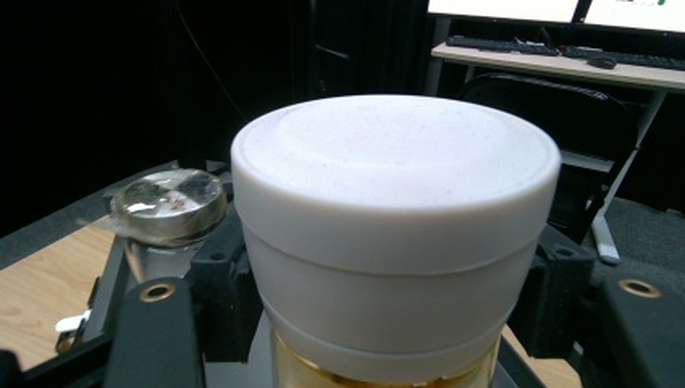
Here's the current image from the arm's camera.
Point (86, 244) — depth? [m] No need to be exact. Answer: 0.4
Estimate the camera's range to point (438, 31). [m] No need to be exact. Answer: 2.0
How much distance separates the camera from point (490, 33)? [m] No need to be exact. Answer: 1.8
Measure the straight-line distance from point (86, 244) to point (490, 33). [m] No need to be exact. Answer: 1.9
